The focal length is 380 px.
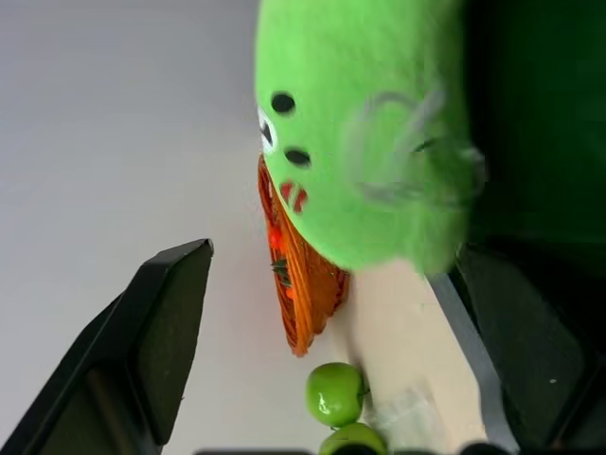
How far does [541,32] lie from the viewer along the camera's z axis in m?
0.070

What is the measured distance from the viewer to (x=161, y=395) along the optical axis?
0.070 metres

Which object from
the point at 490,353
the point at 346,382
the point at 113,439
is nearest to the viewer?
the point at 113,439

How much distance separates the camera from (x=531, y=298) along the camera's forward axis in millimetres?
70

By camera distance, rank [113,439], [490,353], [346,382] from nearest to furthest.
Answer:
[113,439] → [490,353] → [346,382]

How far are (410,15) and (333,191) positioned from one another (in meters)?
0.046

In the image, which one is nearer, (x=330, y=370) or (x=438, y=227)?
(x=438, y=227)

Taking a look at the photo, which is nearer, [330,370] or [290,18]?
[290,18]

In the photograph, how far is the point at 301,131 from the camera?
3.84 inches

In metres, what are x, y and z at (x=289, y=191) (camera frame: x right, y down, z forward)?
(-0.004, -0.011, 0.116)

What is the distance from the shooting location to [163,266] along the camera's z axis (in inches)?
3.01

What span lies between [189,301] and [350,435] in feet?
1.220

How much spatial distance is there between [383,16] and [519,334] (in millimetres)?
70

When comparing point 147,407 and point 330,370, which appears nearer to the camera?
point 147,407

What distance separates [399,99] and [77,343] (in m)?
0.078

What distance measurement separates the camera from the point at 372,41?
78 millimetres

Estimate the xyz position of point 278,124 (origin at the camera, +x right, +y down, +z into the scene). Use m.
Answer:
(-0.007, -0.028, 0.101)

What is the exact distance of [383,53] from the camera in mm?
78

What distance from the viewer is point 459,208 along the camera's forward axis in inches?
3.33

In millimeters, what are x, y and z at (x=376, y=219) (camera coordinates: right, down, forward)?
(19, -3, 100)

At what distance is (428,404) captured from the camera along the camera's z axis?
11.46 inches

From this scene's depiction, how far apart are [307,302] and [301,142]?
0.317 meters

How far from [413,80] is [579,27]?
3.0 cm
